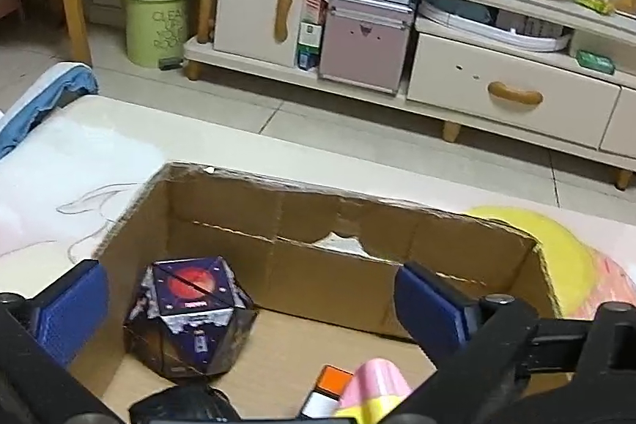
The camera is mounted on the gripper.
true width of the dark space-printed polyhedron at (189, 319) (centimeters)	6.3
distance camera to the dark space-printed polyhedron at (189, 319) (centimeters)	25.4
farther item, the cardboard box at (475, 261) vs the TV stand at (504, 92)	TV stand
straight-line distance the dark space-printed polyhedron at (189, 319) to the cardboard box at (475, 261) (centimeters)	14.7
